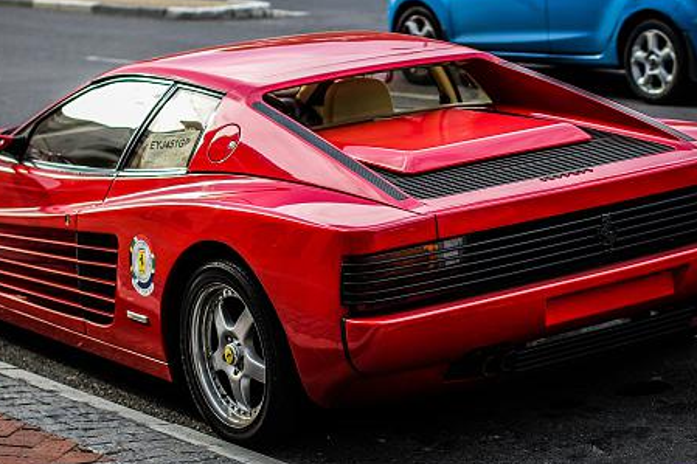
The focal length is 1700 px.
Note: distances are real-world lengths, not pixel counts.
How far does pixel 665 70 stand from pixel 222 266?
7655 mm

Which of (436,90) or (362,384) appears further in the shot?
(436,90)

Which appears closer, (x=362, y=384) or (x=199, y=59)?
(x=362, y=384)

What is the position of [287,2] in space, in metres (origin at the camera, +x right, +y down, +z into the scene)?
(-0.83, -3.14, 23.20)

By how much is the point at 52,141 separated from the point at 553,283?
2567mm

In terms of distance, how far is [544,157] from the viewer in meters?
5.95

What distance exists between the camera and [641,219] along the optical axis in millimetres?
5724

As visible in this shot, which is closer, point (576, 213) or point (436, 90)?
point (576, 213)

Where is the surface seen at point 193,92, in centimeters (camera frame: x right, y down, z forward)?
(-59, -53, 639)

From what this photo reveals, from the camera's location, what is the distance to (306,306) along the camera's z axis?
5345mm

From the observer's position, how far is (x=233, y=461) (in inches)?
216

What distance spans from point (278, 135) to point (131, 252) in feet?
2.53

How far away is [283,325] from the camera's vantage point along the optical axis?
5.46 meters

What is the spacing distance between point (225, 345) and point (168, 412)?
0.70m

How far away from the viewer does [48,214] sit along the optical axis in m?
6.80

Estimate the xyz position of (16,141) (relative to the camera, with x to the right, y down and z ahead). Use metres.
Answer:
(-1.43, -0.39, 7.29)

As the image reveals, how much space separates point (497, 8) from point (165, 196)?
27.6ft

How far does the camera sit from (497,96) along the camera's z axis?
6.91 metres

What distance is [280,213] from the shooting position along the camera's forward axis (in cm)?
547

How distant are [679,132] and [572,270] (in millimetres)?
954

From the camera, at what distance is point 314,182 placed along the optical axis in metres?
5.63
